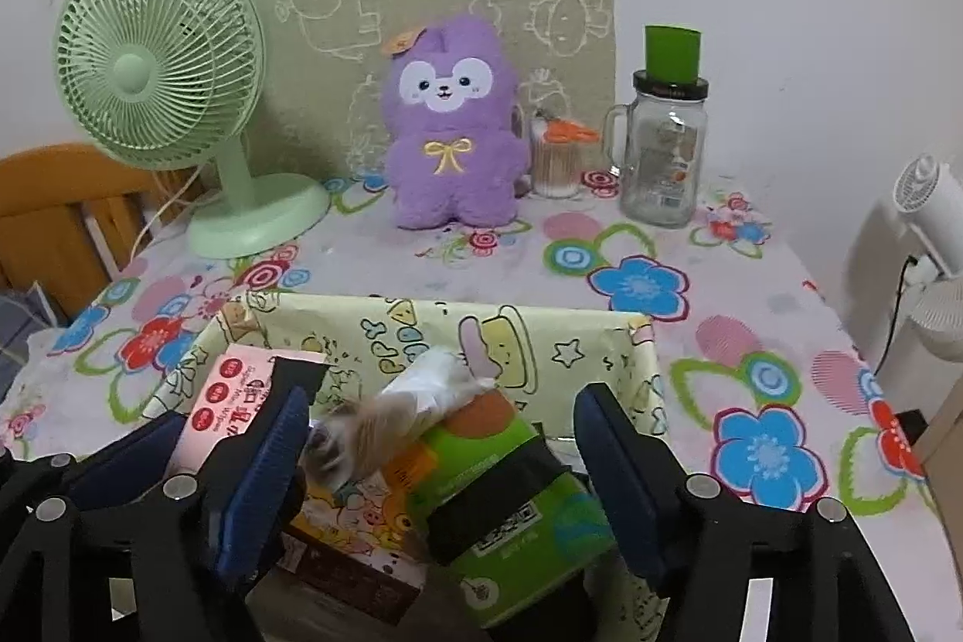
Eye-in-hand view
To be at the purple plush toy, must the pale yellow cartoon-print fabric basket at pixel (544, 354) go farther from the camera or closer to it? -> farther
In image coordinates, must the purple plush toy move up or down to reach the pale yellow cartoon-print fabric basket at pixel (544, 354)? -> down
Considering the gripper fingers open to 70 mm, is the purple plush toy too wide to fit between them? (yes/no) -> Yes
